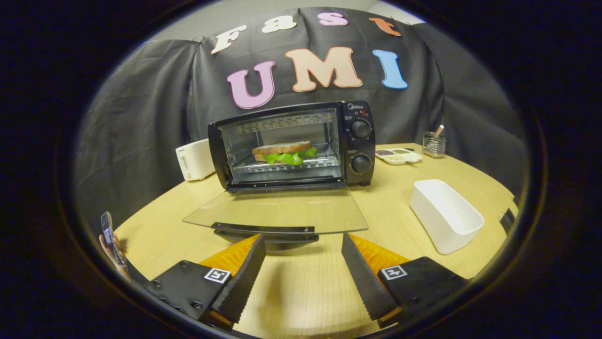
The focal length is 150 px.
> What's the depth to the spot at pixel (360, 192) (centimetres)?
It's 30.5 centimetres away.
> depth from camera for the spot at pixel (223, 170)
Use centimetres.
Somewhere near 31.8 centimetres.
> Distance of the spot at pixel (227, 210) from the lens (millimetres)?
Maybe 284 millimetres.
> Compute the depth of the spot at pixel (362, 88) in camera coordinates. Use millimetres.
Roughly 609 millimetres from the viewpoint.
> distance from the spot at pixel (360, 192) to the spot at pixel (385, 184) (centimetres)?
~7.6 centimetres
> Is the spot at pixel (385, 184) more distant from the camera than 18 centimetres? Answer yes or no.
yes
